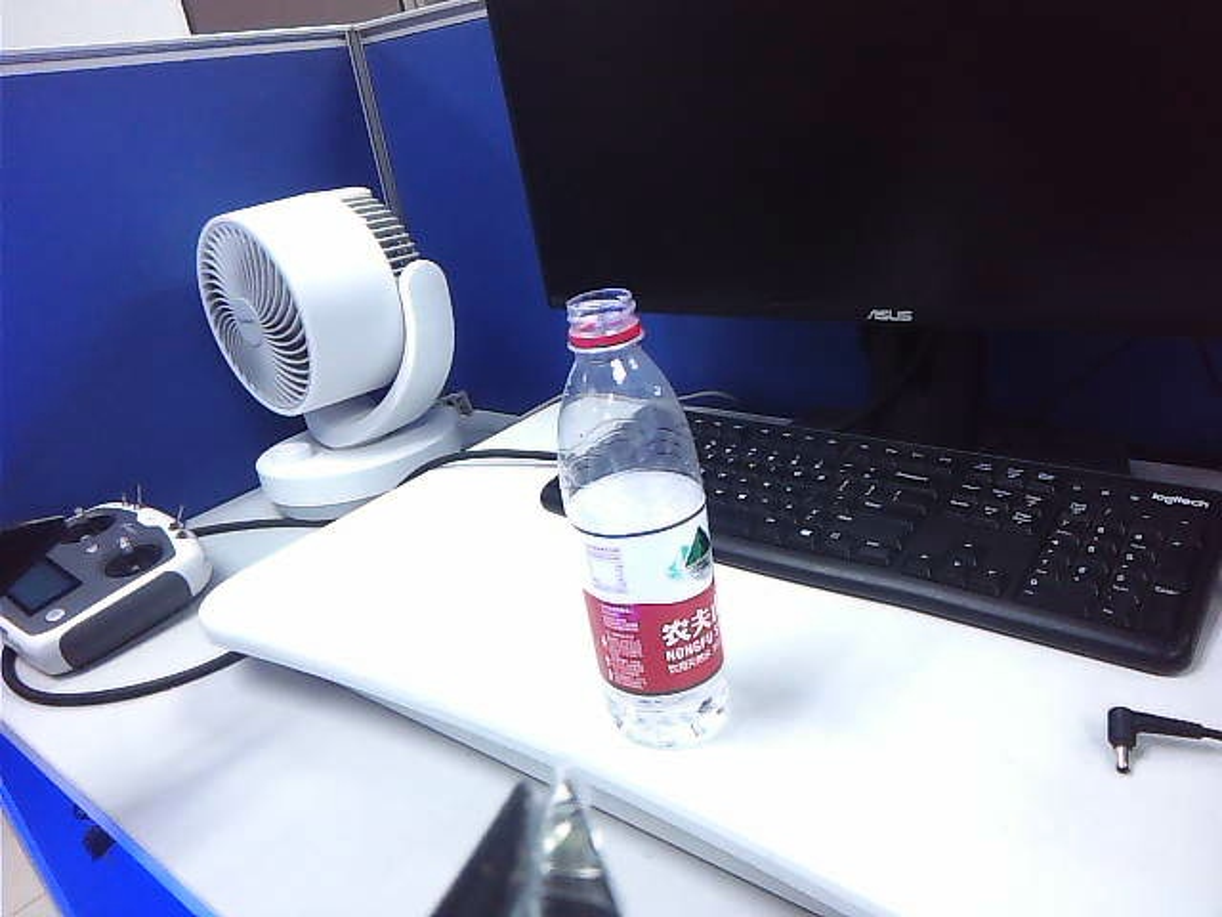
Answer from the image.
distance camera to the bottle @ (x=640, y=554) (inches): 14.8
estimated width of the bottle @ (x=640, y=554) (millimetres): 58
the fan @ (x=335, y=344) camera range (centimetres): 78.5
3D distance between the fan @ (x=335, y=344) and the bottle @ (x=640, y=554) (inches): 20.0
